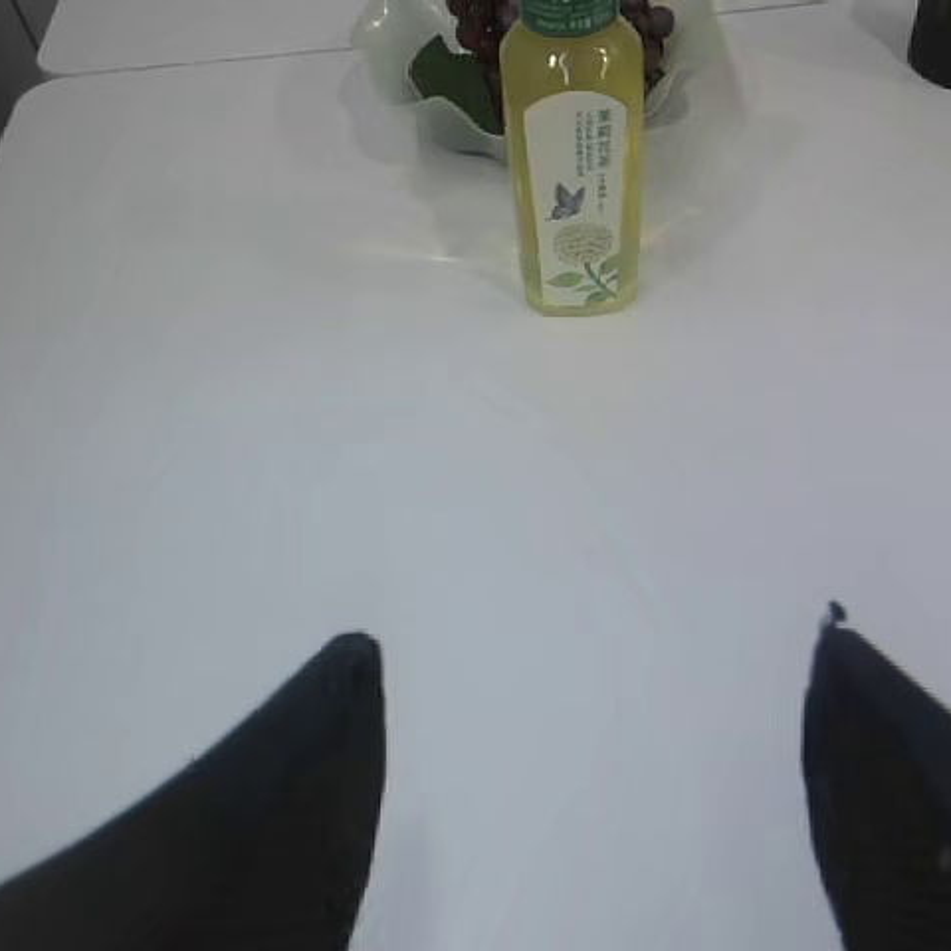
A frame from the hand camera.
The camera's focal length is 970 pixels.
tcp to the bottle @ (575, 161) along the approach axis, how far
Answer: Around 13.5 in to go.
